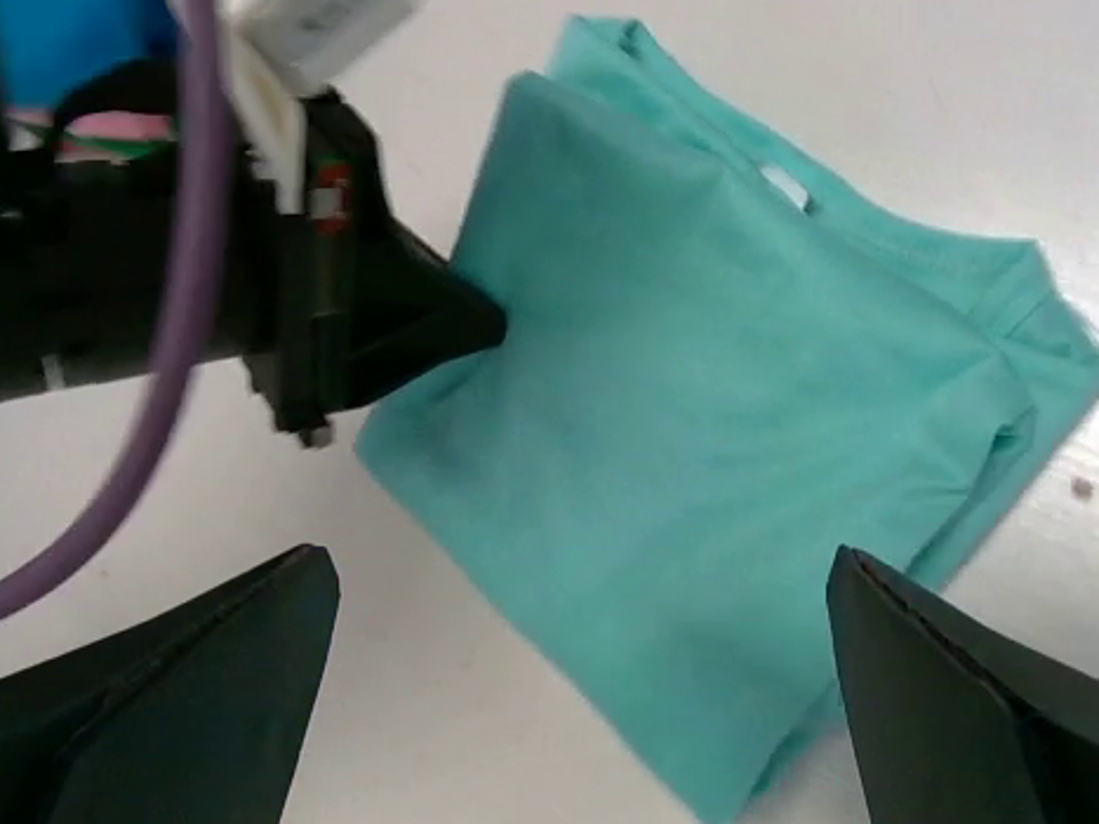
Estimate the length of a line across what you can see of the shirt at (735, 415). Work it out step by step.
Actual size ~ 22.5 cm
Opposite edges: (475, 186), (931, 587)
Size in the image = sqrt((931 - 475)**2 + (587 - 186)**2) = 607 px
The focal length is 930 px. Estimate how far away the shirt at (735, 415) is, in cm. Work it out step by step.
Distance from the camera = focal length * actual size / size in the image = 930 * 22.5 / 607 = 34.5 cm
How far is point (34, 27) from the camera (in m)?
0.47
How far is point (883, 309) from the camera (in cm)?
31.8
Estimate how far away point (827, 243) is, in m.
0.33
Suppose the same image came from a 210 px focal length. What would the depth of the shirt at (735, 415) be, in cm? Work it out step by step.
Distance from the camera = focal length * actual size / size in the image = 210 * 22.5 / 607 = 7.8 cm
